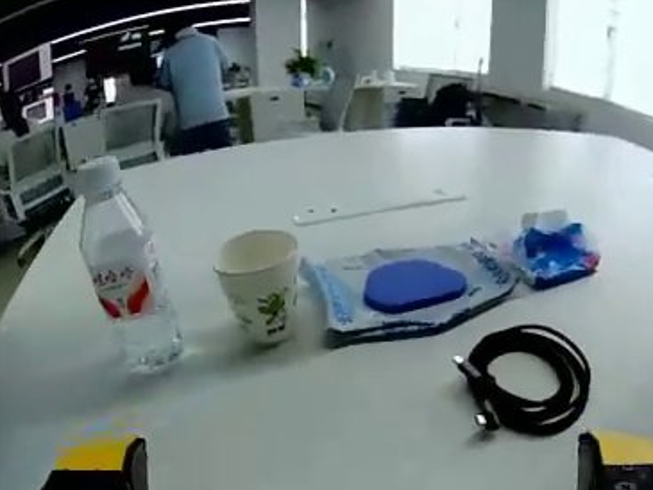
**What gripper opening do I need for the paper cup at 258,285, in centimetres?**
6.0 centimetres.

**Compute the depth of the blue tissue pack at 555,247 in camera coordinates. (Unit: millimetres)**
432 millimetres.

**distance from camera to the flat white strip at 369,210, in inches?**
22.3 inches.

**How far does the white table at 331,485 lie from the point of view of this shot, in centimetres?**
21.1 centimetres.

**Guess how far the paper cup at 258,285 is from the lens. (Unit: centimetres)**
28.0 centimetres.

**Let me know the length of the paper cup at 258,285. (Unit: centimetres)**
9.8 centimetres.

